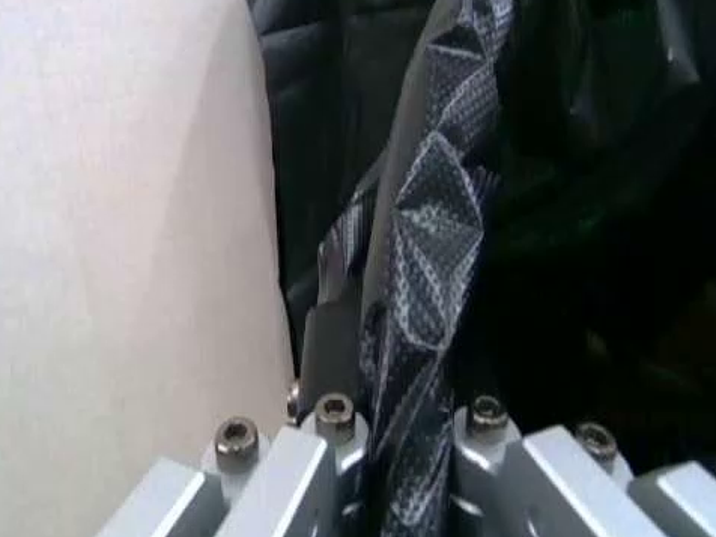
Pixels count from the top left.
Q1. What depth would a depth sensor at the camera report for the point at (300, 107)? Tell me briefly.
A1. Approximately 0.313 m.

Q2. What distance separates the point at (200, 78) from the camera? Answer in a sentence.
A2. The point at (200, 78) sits about 0.350 m away.

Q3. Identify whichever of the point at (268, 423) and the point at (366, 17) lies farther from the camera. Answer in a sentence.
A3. The point at (268, 423) is more distant.

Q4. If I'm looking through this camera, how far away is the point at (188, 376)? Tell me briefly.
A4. About 0.394 m from the camera.

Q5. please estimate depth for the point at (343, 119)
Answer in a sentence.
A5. Its depth is about 0.335 m.

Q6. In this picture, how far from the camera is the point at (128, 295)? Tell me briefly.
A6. Somewhere near 0.362 m.

